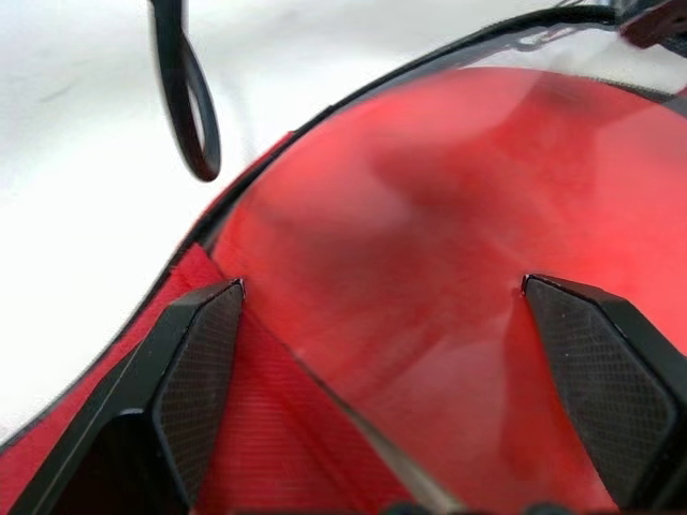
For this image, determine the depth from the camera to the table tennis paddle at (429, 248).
10.8 centimetres
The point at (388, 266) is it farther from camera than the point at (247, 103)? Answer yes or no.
No
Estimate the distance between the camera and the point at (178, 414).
6.6 centimetres
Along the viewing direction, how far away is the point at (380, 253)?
10.7 centimetres
